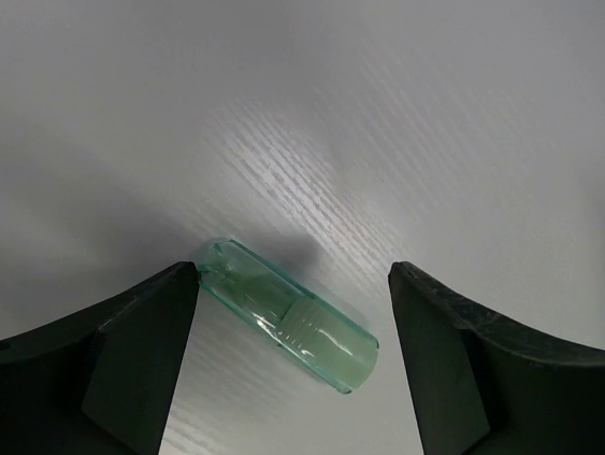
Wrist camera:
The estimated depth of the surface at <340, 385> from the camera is 17.8 centimetres.
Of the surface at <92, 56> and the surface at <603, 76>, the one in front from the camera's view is the surface at <92, 56>.
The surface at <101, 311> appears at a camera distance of 9.7 centimetres.
